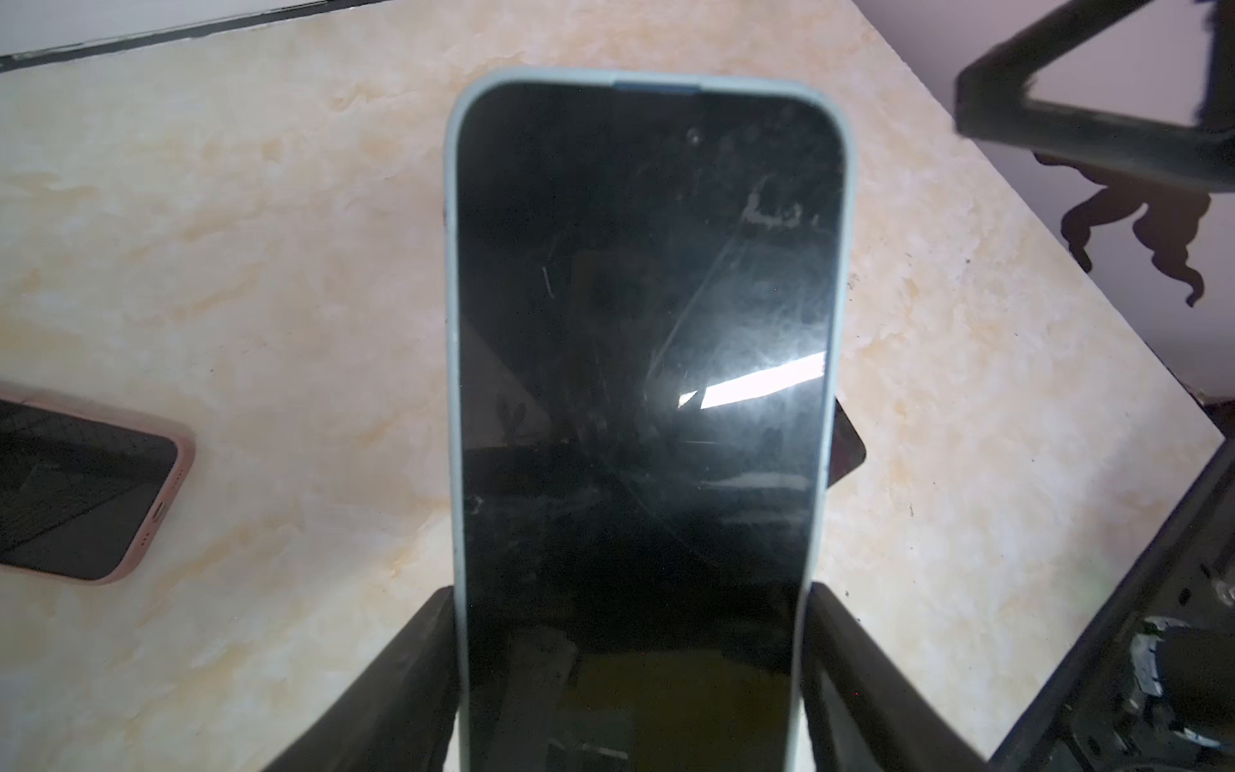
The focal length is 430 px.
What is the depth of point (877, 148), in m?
0.444
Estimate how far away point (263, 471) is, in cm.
25.2
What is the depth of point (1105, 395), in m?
0.395
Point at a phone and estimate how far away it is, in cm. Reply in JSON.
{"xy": [649, 199], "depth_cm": 7.5}
